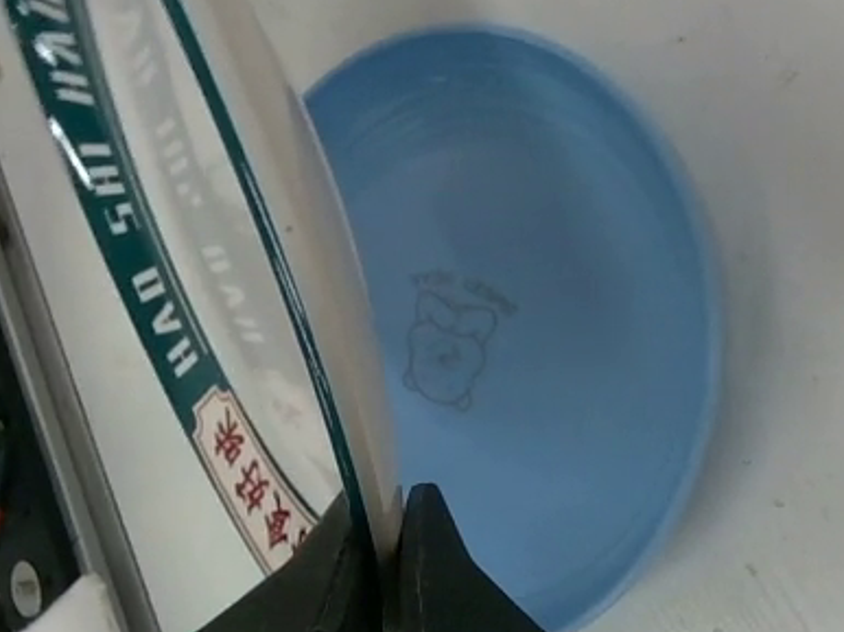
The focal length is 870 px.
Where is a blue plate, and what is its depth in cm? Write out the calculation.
Location: (534, 243)
Opposite edges: (472, 27), (616, 595)
Size in the image = √((616 − 472)² + (595 − 27)²) = 586 px
Physical size ≈ 16.7 cm
Depth = focal length × physical size / size in the image = 870 × 16.7 / 586 = 24.8 cm
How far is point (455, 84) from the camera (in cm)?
27.4
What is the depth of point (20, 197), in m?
0.474
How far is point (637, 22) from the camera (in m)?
0.247
